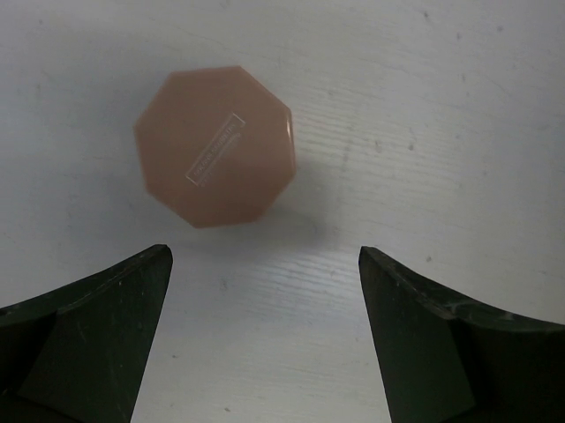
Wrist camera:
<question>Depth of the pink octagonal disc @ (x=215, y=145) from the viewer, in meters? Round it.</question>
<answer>Approximately 0.14 meters.</answer>
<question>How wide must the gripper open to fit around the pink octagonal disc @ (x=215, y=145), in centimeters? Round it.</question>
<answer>Approximately 6 centimeters.</answer>
